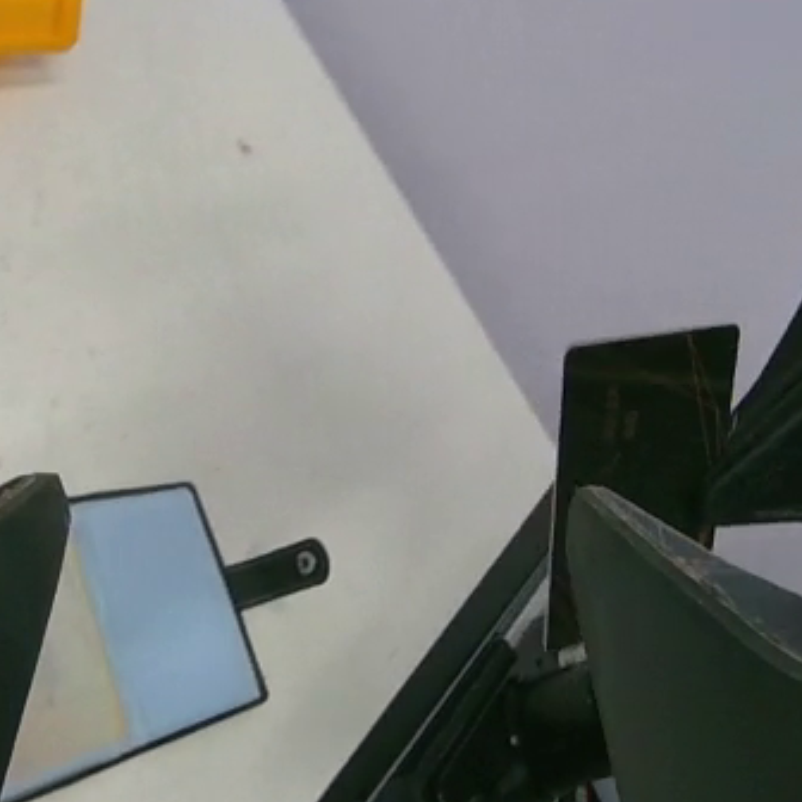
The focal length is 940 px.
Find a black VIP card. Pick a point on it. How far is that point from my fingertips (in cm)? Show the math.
Where the fingertips would meet: at (311, 503), depth: about 14.9 cm
Black VIP card: at (648, 397), depth: about 24.9 cm
Ahead = object depth - fingertip depth = 24.9 - 14.9 = 10.0 cm
Right of the fingertips: about 8.6 cm
Down from the fingertips: about -1.6 cm
Distance = sqrt(ahead^2 + right^2 + down^2) = sqrt(10.0^2 + 8.6^2 + (-1.6)^2) = 13.3 cm
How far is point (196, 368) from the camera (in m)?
0.478
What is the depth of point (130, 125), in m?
0.529
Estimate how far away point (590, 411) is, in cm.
25.2
